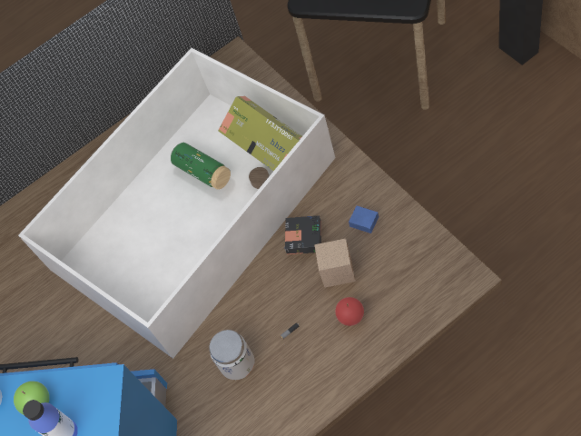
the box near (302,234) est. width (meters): 0.08
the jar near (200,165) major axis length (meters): 0.15
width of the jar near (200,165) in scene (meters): 0.06
